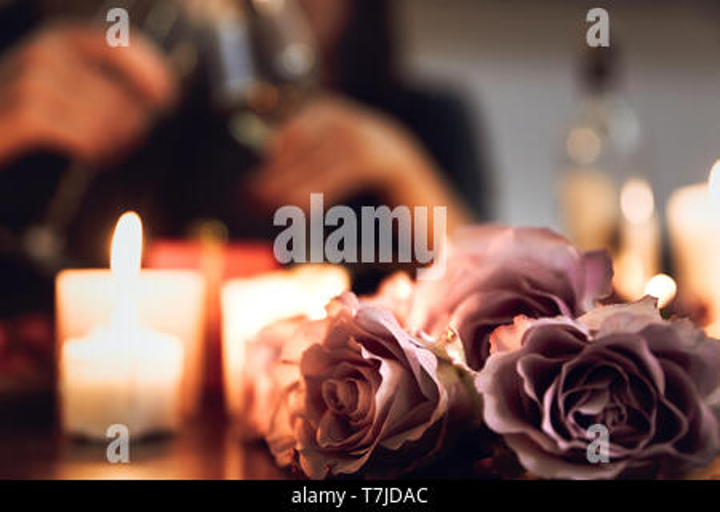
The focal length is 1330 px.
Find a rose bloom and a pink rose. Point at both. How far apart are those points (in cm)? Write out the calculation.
Rose bloom: pixel (367, 399), depth ~ 41.9 cm
Pink rose: pixel (506, 284), depth ~ 43.5 cm
Offset in the image plane ~ 5.8 cm
Depth offset = 43.5 - 41.9 = 1.6 cm
Total distance = sqrt(offset in the image plane**2 + depth offset**2) = sqrt(5.8**2 + 1.6**2) = 6.0 cm
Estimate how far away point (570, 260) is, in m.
0.431
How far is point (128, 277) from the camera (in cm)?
51.9
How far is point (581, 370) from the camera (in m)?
0.411
